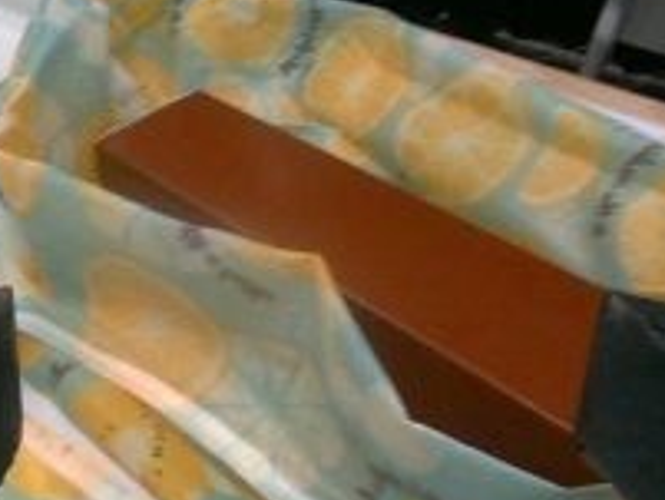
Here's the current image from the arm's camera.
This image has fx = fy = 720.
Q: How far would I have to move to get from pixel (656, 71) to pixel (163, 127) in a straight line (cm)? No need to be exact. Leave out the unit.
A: 200
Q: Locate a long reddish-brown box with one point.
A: (372, 256)
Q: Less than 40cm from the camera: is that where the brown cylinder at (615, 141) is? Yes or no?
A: Not found.
